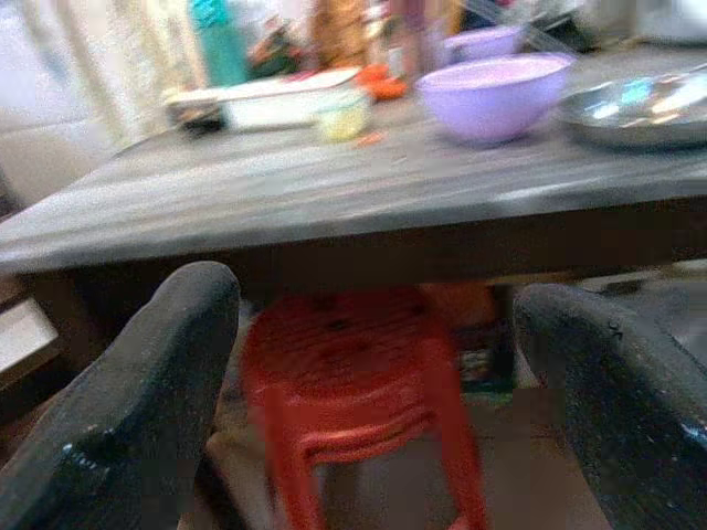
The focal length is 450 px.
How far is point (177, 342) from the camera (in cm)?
6.8
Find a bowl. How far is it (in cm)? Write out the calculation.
Location: (494, 98)
Edges: (426, 110), (563, 90)
Apparent size = sqrt((563 - 426)^2 + (110 - 90)^2) = 138 px
True size: about 12.2 cm
Distance = focal length * true size / apparent size = 450 * 12.2 / 138 = 39.8 cm
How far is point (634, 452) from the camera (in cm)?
6.5
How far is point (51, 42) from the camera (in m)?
0.88
